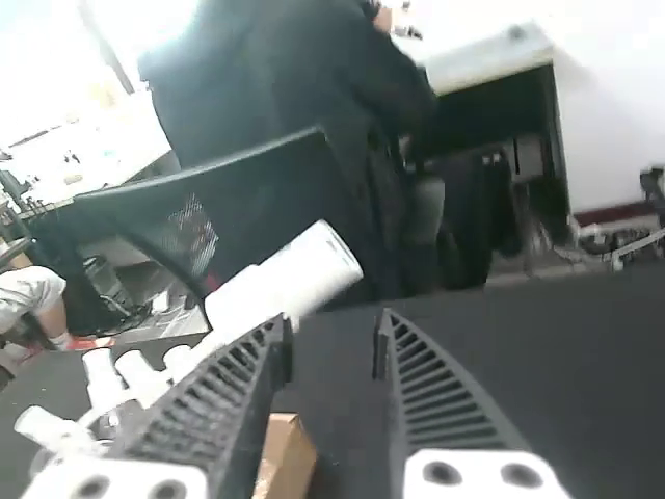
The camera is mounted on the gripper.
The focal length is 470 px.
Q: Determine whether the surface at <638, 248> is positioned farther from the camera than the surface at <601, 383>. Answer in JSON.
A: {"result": true}
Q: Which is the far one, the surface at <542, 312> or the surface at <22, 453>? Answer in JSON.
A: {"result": "surface at <22, 453>"}
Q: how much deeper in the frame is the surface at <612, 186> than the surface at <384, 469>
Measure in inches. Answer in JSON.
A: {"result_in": 43.3}
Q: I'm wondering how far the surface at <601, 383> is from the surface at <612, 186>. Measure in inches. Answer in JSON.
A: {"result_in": 52.6}
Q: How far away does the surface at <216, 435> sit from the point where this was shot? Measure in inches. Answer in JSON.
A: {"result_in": 3.2}
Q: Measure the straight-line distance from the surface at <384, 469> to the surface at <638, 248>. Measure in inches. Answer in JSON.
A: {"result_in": 46.5}
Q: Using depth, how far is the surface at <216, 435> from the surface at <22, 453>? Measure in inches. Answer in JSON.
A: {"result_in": 22.7}
